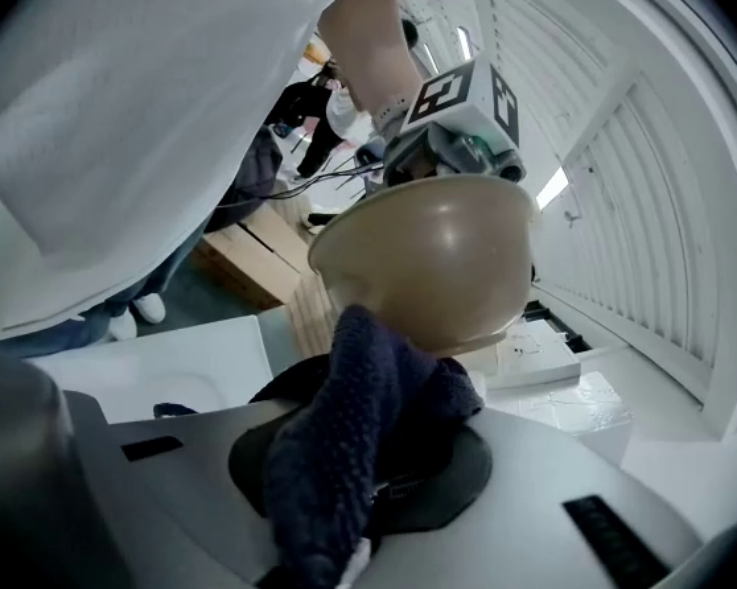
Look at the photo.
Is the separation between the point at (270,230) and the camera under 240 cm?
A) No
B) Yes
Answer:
B
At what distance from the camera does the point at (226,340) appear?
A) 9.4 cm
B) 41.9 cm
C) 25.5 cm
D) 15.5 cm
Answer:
C
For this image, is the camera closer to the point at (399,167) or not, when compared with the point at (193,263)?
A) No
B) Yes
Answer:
B
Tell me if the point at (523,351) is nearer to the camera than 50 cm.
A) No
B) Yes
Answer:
A
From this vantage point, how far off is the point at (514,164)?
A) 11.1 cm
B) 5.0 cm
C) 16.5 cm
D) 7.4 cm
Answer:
A
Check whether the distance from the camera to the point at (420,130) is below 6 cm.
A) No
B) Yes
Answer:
A
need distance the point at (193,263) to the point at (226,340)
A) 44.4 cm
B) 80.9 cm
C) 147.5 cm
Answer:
B
